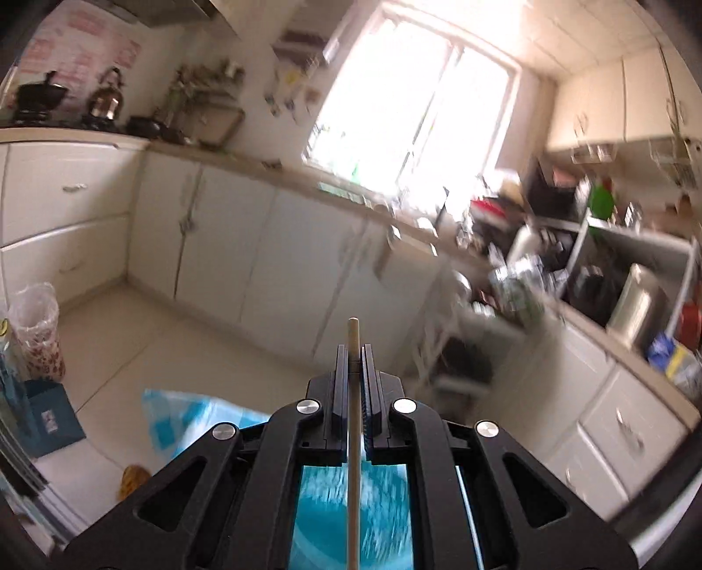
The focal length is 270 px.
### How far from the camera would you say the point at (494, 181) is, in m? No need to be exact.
Close to 1.35 m.

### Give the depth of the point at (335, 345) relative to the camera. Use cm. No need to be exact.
Its depth is about 122 cm.

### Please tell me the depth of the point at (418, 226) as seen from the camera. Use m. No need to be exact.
About 1.05 m from the camera.

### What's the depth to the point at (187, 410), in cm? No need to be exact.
38 cm or so.

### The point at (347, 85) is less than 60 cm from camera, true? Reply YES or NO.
NO.

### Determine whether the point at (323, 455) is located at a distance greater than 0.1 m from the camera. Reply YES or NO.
NO.

